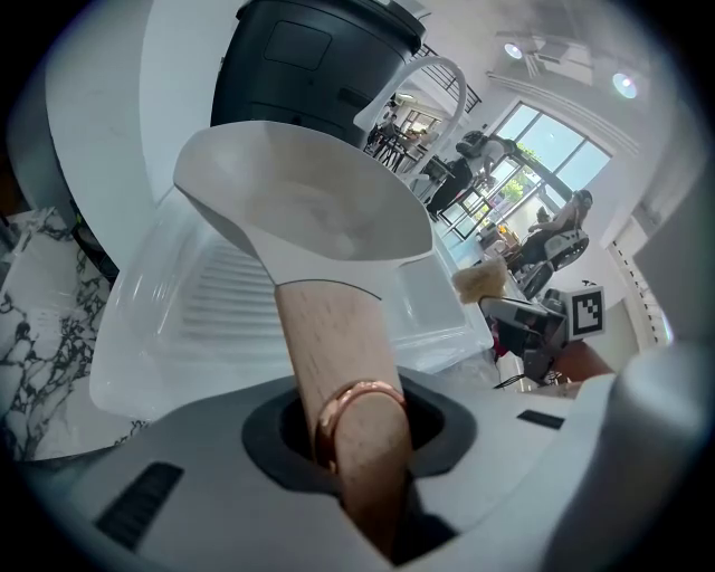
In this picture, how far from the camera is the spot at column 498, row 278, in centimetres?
about 21 cm
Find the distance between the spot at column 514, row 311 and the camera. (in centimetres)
about 19 cm
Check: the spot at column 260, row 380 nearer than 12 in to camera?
yes
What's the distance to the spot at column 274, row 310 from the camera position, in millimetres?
about 214 mm
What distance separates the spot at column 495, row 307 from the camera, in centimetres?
about 21 cm
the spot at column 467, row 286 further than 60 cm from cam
no
